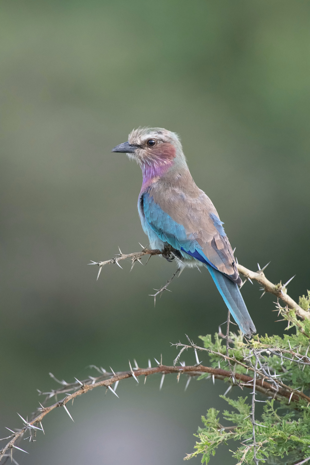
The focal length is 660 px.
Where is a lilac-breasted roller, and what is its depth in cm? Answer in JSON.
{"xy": [183, 214], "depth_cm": 80.3}
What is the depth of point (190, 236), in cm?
78.2
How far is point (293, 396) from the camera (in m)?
0.646
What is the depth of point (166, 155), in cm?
91.0
